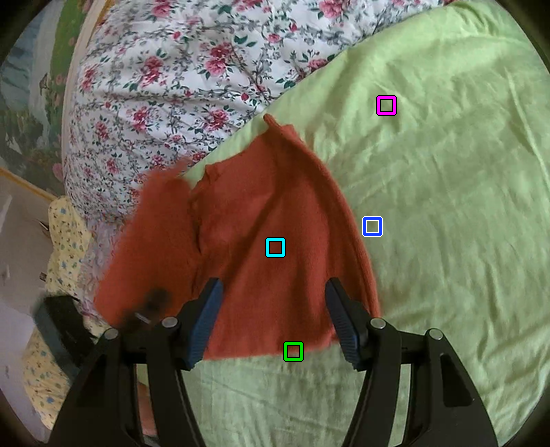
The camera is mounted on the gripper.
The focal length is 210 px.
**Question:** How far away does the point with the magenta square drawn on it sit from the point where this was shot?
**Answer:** 17.1 cm

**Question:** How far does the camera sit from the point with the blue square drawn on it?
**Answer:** 16.6 cm

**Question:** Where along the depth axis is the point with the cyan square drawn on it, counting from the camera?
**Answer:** 22.0 cm

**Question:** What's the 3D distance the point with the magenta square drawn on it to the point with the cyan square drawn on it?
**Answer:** 19.5 cm

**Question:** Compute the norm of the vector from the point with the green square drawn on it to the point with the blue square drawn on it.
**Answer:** 14.1 cm

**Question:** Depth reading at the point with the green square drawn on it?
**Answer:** 18.4 cm

